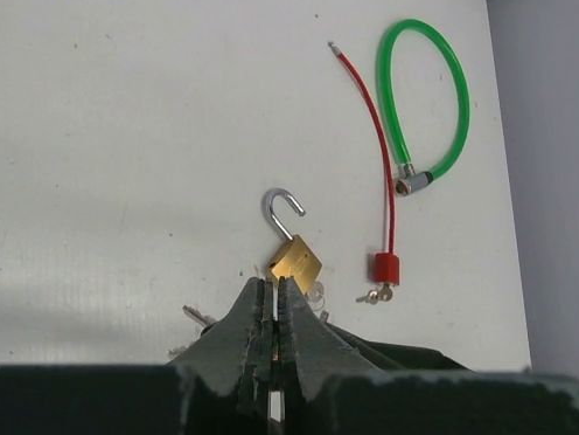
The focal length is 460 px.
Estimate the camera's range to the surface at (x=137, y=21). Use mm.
Close to 358 mm.
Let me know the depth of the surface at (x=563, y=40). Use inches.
About 27.7 in.
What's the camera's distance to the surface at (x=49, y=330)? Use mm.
It's about 282 mm away.
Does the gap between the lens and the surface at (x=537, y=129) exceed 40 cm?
Yes
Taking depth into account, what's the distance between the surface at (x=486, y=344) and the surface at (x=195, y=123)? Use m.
My estimate is 0.470 m.
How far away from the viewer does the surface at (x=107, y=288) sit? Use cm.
31.0 cm, roughly.
